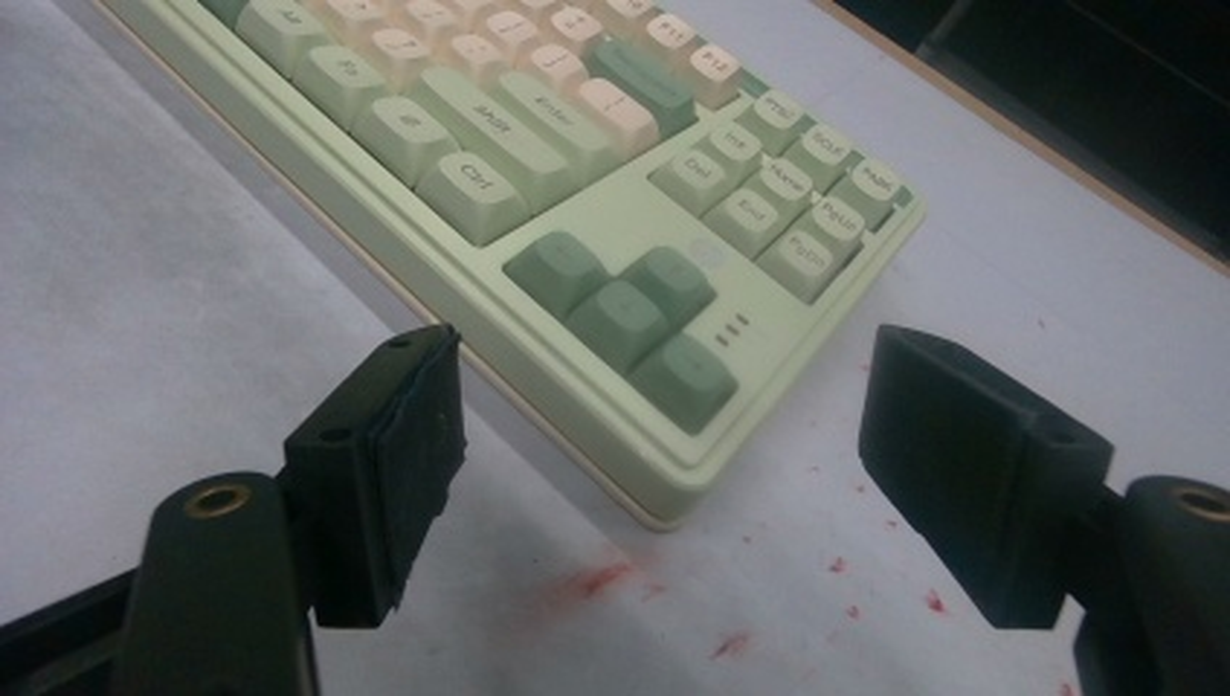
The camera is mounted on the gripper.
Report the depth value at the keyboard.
7 inches
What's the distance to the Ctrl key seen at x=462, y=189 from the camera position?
6 inches
